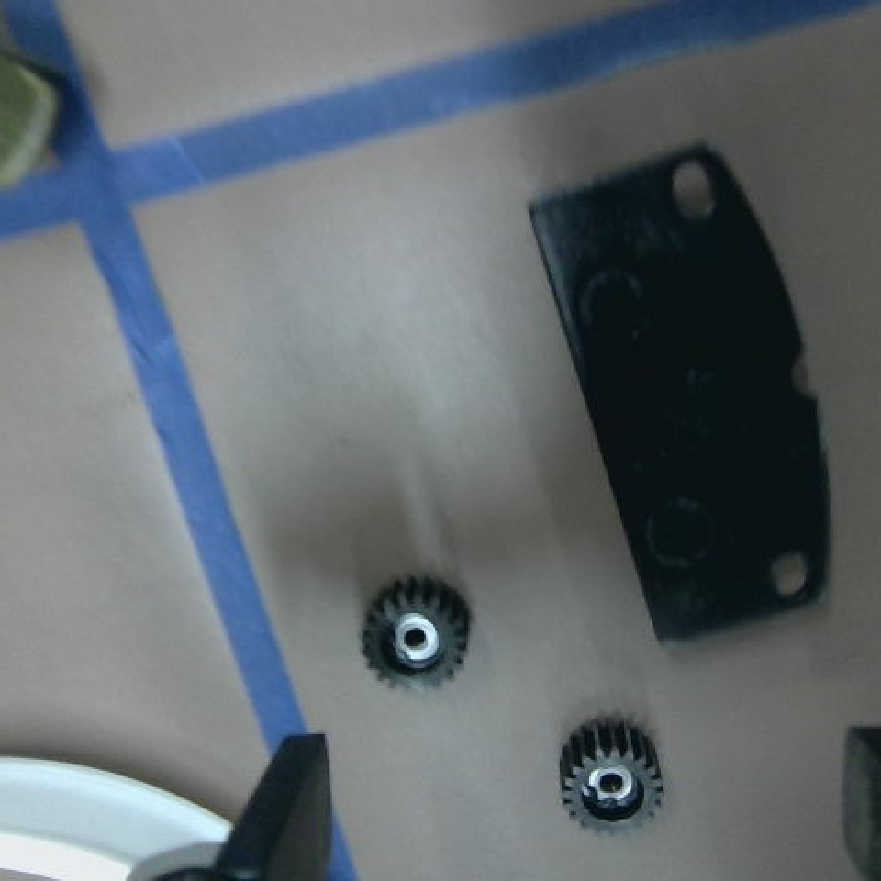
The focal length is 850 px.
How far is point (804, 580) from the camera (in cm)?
16.7
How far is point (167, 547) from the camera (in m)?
0.176
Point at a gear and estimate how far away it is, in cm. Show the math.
Pixel: (610, 771)
Edges: (611, 720), (611, 830)
Size in the image = 830 − 720 = 110 px
Physical size ≈ 2.5 cm
Distance = focal length × physical size / size in the image = 850 × 2.5 / 110 = 19.3 cm
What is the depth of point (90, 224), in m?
0.160
